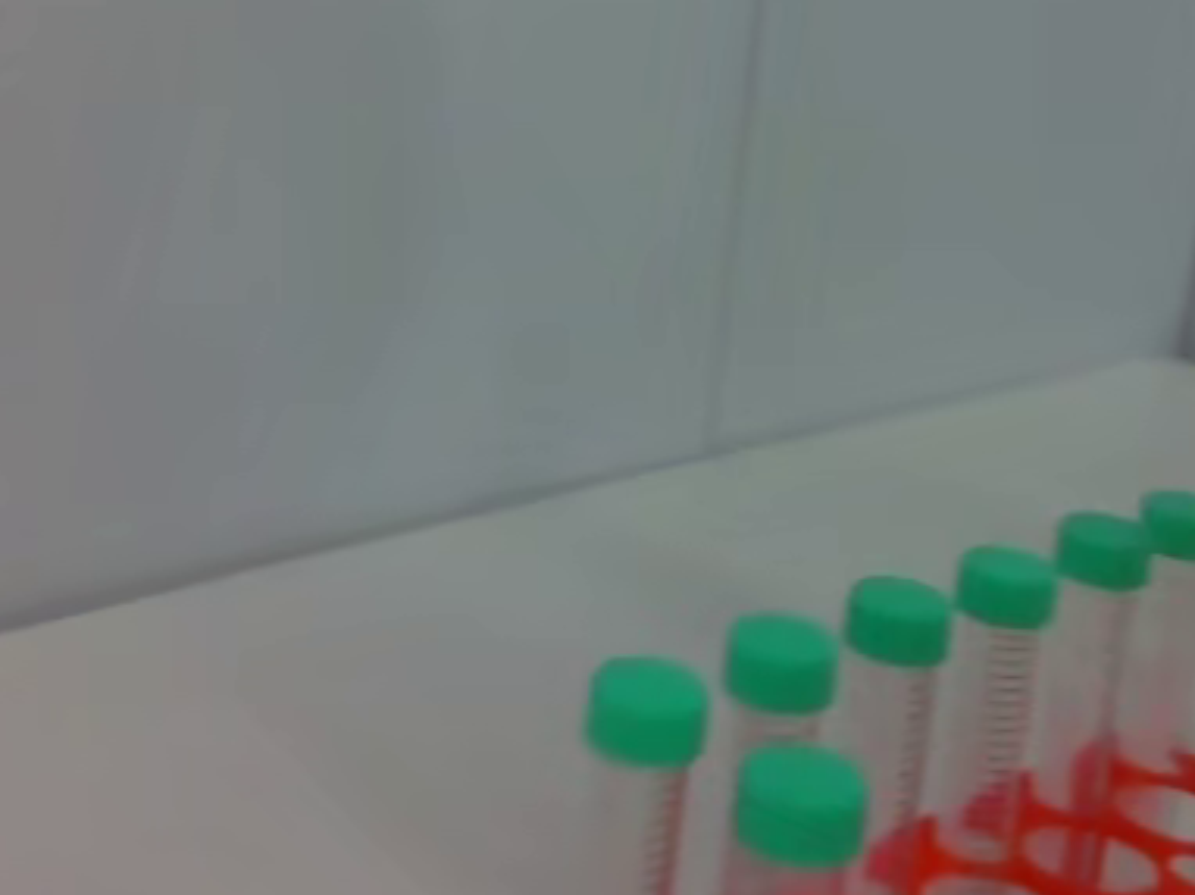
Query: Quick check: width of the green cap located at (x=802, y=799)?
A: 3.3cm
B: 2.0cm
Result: B
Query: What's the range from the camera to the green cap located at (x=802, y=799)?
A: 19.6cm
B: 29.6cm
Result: B
